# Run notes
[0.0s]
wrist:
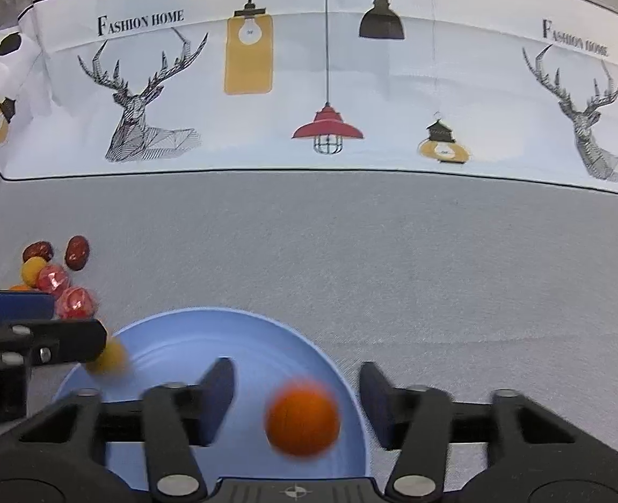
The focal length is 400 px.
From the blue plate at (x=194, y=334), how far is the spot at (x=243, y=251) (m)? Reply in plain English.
The real-world distance between the blue plate at (x=194, y=334) and the spot at (x=243, y=251) is approximately 0.099 meters.
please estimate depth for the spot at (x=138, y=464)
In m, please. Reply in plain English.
Looking through the camera, the spot at (x=138, y=464) is about 0.184 meters away.
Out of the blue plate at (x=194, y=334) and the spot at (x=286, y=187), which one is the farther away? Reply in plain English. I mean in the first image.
Between the spot at (x=286, y=187) and the blue plate at (x=194, y=334), the one that lies farther from the camera is the spot at (x=286, y=187).
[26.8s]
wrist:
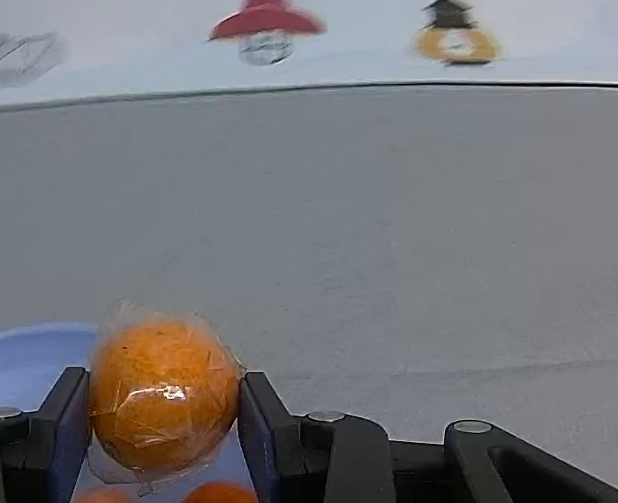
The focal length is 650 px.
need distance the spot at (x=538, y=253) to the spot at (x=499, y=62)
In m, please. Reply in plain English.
A straight line from the spot at (x=538, y=253) to the spot at (x=499, y=62) would be 0.166 meters long.
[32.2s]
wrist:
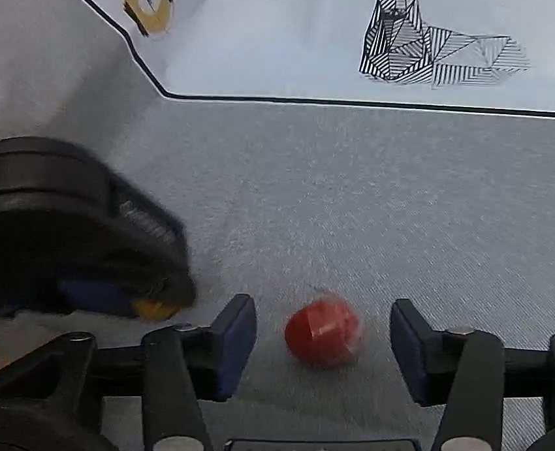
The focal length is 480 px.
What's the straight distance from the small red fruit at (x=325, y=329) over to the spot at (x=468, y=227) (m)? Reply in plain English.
The direct distance between the small red fruit at (x=325, y=329) and the spot at (x=468, y=227) works out to 0.096 meters.
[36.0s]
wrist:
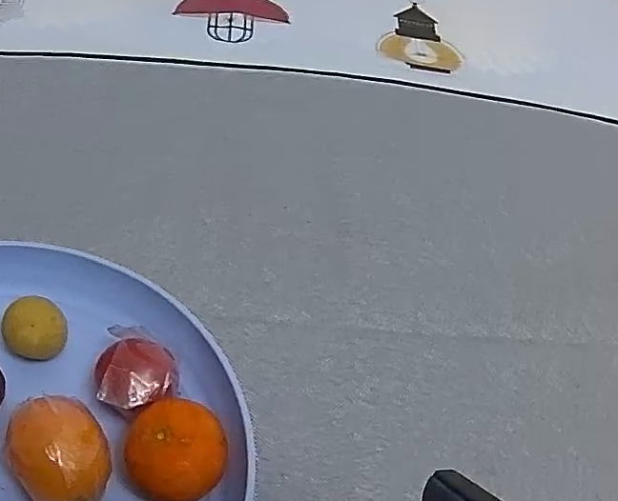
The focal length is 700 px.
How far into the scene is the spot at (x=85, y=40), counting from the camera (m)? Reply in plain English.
The spot at (x=85, y=40) lies at roughly 0.458 meters from the camera.
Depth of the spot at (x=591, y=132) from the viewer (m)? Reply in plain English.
The camera depth at the spot at (x=591, y=132) is 0.480 meters.
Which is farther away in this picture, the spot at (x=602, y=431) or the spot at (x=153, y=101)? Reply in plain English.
In this photo, of the spot at (x=602, y=431) and the spot at (x=153, y=101), the more distant one is the spot at (x=153, y=101).
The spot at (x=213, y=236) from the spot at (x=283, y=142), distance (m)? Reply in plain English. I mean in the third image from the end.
A string stretched from the spot at (x=213, y=236) to the spot at (x=283, y=142) would measure 0.082 meters.
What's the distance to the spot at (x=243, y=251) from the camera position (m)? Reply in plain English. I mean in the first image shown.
The spot at (x=243, y=251) appears at a camera distance of 0.342 meters.
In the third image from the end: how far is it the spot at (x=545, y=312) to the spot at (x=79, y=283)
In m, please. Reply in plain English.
The 3D distance between the spot at (x=545, y=312) and the spot at (x=79, y=283) comes to 0.237 meters.
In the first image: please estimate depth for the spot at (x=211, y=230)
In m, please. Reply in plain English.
The spot at (x=211, y=230) appears at a camera distance of 0.360 meters.
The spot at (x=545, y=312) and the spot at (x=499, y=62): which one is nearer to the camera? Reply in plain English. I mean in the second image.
From the camera's viewpoint, the closer of the spot at (x=545, y=312) and the spot at (x=499, y=62) is the spot at (x=545, y=312).
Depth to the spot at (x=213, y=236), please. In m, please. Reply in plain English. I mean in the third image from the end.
The spot at (x=213, y=236) has a depth from the camera of 0.349 meters.
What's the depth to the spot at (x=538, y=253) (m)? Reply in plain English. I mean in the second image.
The estimated depth of the spot at (x=538, y=253) from the camera is 0.336 meters.
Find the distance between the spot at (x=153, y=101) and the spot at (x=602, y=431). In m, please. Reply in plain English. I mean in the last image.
The actual distance between the spot at (x=153, y=101) and the spot at (x=602, y=431) is close to 0.309 meters.
